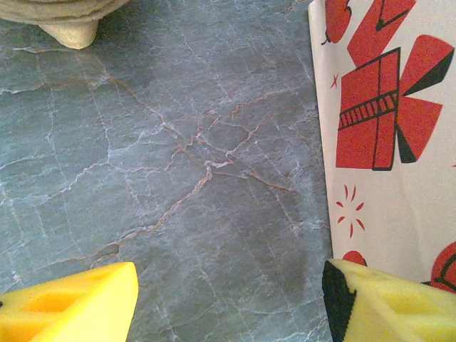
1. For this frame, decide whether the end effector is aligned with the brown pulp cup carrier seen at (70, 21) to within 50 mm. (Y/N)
N
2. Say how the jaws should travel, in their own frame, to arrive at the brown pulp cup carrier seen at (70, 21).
53 mm left / 77 mm up / 36 mm forward
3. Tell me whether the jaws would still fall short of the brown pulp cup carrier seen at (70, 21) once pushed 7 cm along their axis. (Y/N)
N
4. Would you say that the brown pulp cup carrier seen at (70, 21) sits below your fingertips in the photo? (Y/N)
N
